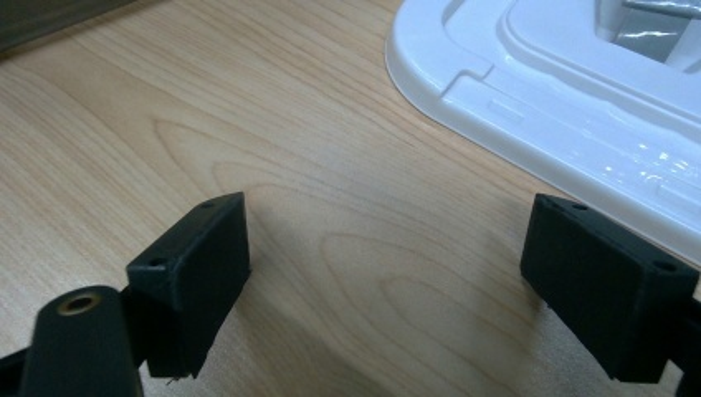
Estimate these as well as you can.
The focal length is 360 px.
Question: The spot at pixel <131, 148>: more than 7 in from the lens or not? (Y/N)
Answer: N

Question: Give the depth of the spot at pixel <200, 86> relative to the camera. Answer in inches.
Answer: It's about 5.3 in away.

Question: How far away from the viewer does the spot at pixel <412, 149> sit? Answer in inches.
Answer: The depth is 4.8 in.

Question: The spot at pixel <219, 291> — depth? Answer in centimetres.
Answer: I'd say 7.4 cm.

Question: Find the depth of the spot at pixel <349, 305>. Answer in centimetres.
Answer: Close to 9.7 cm.

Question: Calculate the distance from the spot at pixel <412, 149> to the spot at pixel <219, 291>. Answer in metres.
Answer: Looks like 0.076 m.

